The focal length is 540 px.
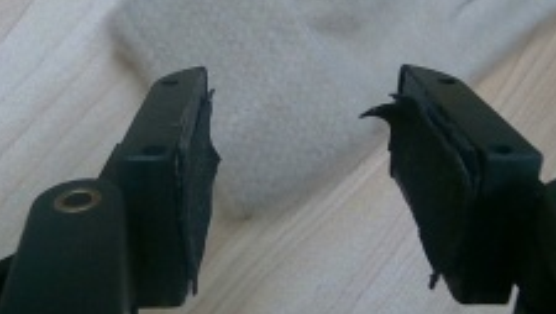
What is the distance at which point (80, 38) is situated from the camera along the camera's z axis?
166 mm

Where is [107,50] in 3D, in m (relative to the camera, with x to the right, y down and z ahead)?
(-0.054, -0.034, 0.166)

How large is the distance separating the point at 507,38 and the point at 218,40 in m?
0.11

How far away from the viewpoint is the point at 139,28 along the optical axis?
0.17 meters

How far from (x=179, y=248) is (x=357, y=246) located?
3.76 inches

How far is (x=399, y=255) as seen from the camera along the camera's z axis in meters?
0.17

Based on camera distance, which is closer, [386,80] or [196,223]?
[196,223]

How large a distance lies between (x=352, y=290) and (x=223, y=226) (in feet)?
0.14

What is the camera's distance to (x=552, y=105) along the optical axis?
0.637 feet

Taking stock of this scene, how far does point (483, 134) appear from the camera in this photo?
3.25 inches

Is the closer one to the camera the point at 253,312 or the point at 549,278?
the point at 549,278

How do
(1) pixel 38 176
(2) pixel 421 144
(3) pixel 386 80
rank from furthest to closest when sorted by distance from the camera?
(3) pixel 386 80 > (1) pixel 38 176 > (2) pixel 421 144

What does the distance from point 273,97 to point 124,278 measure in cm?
11.4

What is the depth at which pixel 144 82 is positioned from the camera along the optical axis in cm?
16.6

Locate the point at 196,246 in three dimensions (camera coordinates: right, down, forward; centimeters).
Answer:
(-1.3, 1.5, 8.9)

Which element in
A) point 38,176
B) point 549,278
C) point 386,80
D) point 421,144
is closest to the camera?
point 549,278

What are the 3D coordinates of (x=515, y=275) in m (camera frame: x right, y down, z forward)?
(0.036, 0.018, 0.083)

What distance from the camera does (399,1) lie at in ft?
0.62

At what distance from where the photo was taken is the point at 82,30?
0.17 metres

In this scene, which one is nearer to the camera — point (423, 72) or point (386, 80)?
point (423, 72)

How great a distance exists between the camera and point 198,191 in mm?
93

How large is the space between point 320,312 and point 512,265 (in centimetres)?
8.6

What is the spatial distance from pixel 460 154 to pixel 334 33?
0.356 ft
